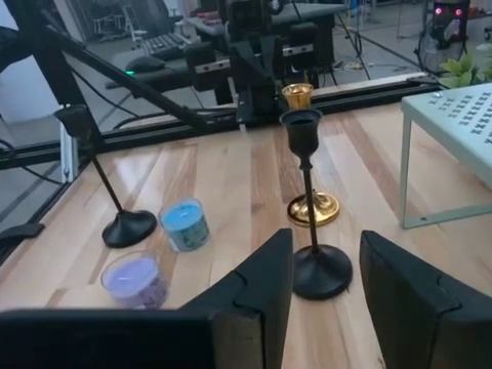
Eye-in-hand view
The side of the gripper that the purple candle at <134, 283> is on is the left.
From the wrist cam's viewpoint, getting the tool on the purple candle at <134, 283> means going down.
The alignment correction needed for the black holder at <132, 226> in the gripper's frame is 21.8 centimetres to the left and 14.0 centimetres down.
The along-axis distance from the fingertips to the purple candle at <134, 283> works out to 16.4 centimetres.
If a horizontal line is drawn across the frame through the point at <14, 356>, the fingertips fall above it.
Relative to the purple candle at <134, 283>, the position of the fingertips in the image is higher.
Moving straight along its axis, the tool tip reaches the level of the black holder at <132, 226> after 28.0 centimetres.
